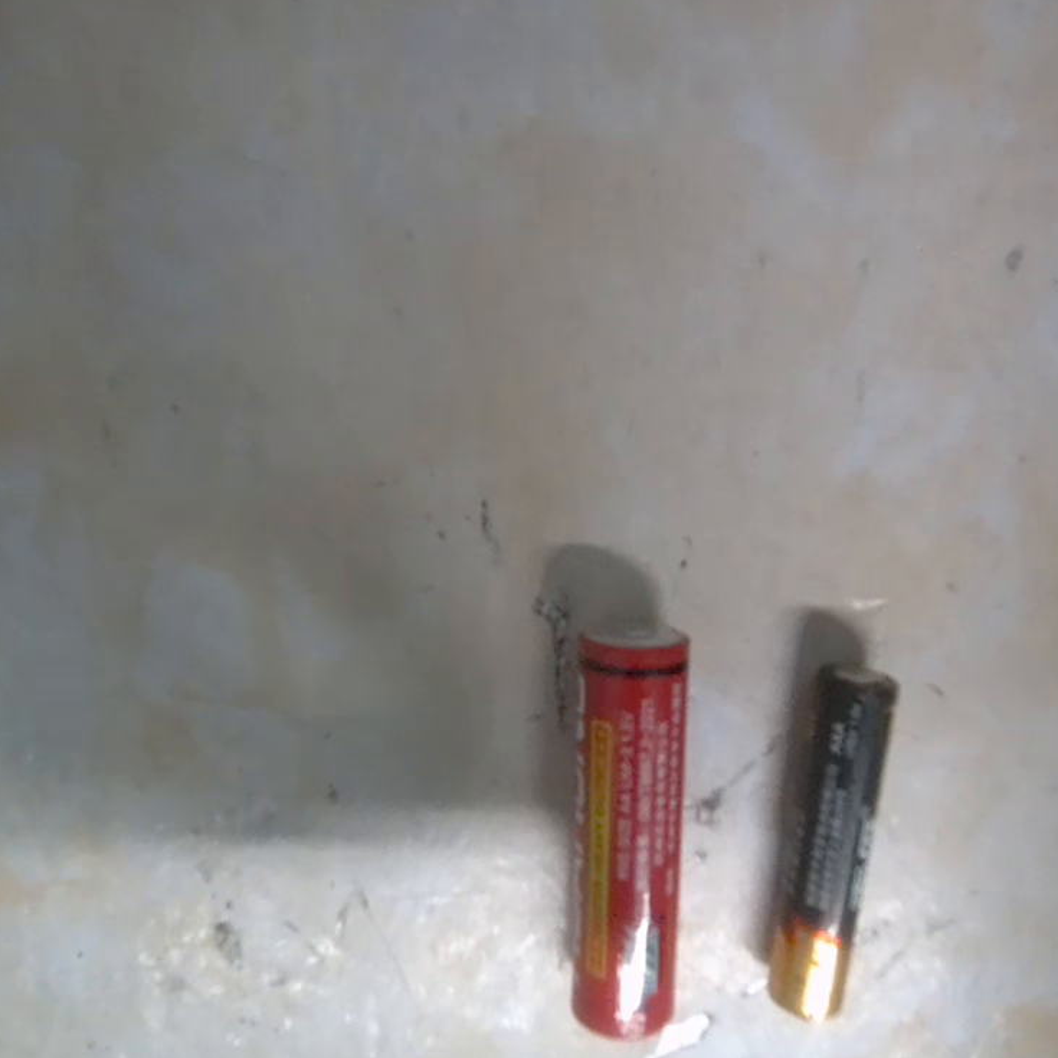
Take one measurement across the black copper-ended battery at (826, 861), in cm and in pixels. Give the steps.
Real size: about 4.4 cm
Endpoints: (800, 1017), (860, 668)
Size in the image = sqrt((860 - 800)^2 + (1017 - 668)^2) = 354 px
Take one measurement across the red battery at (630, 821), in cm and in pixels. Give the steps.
Real size: about 4.8 cm
Endpoints: (627, 1038), (634, 629)
Size in the image = sqrt((634 - 627)^2 + (1038 - 629)^2) = 409 px
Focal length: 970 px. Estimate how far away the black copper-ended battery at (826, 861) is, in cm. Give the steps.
Distance = focal length * real size / size in the image = 970 * 4.4 / 354 = 12.1 cm
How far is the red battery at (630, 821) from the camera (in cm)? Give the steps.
Distance = focal length * real size / size in the image = 970 * 4.8 / 409 = 11.4 cm
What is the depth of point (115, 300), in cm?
10.8
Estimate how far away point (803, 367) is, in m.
0.117
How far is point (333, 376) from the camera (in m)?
0.112
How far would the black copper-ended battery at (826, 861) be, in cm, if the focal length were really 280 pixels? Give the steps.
Distance = focal length * real size / size in the image = 280 * 4.4 / 354 = 3.5 cm
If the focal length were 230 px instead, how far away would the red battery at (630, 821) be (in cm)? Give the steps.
Distance = focal length * real size / size in the image = 230 * 4.8 / 409 = 2.7 cm
